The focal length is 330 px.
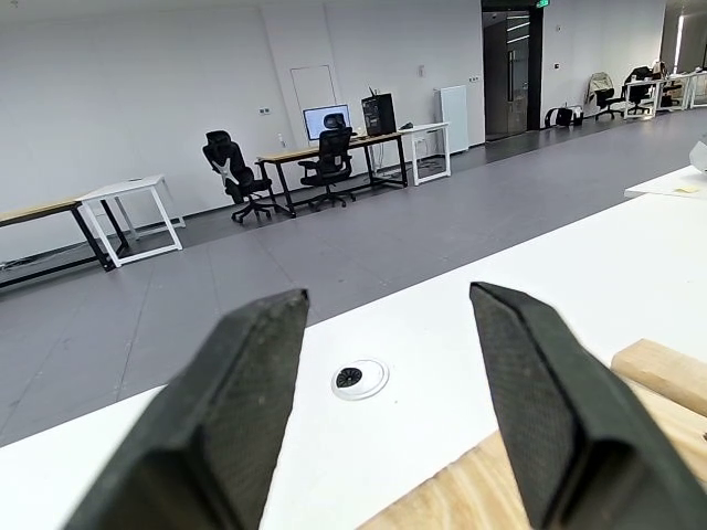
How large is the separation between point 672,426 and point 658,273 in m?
0.314

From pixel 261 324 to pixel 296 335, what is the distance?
0.060 ft

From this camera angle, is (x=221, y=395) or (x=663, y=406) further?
(x=663, y=406)

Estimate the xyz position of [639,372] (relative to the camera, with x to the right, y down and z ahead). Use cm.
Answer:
(21.5, 7.1, 26.2)

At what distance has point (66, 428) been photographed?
358 mm

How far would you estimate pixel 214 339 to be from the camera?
66mm

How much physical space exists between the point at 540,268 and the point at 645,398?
0.296 metres

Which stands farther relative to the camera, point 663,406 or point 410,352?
point 410,352

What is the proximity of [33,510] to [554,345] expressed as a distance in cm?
43.4

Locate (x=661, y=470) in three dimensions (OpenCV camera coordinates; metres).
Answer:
(0.041, 0.026, 0.045)

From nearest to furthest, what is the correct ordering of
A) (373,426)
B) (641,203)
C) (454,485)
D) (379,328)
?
(454,485) → (373,426) → (379,328) → (641,203)

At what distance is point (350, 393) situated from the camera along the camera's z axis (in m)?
0.346

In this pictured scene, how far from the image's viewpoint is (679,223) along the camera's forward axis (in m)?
0.585

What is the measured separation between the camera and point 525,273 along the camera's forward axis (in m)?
0.506

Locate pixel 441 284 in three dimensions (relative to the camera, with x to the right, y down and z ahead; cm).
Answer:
(11.8, 0.3, 51.8)

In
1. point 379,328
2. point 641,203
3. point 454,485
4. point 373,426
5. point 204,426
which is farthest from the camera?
point 641,203

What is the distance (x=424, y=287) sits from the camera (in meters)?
0.513

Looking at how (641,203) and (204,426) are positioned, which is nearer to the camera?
(204,426)

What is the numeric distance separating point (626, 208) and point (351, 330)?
0.638 m

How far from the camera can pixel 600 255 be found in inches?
20.49

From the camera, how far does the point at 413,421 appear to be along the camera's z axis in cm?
31.2

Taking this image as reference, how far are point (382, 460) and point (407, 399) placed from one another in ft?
0.231

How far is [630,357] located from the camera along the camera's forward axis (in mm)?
277
